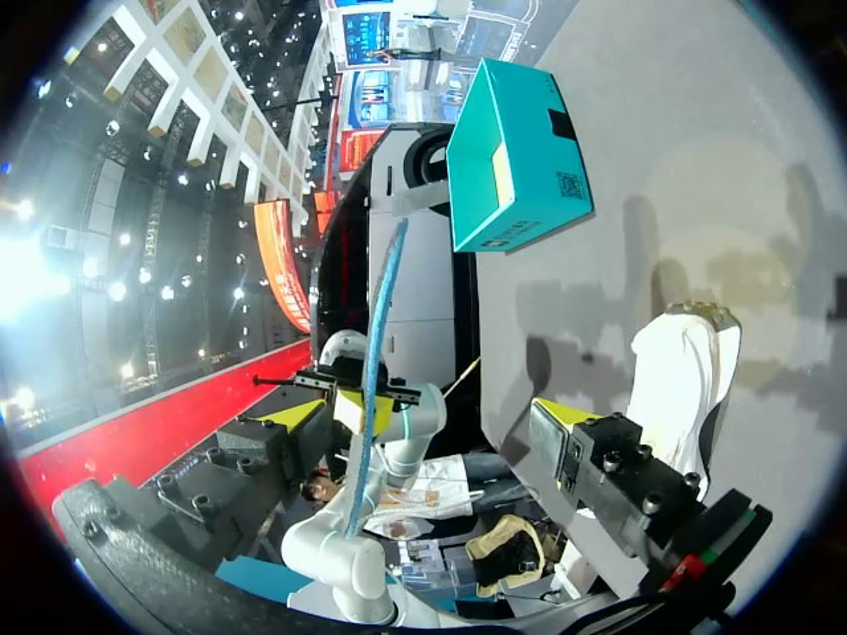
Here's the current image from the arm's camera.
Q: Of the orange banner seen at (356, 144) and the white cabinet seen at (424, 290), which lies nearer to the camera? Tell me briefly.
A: The white cabinet.
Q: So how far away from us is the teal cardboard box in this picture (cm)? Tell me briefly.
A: 33.6 cm or so.
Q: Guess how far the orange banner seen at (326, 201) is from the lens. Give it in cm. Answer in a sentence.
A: Its depth is about 665.4 cm.
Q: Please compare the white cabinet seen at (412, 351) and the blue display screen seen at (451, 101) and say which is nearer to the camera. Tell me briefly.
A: The white cabinet, by the look of it.
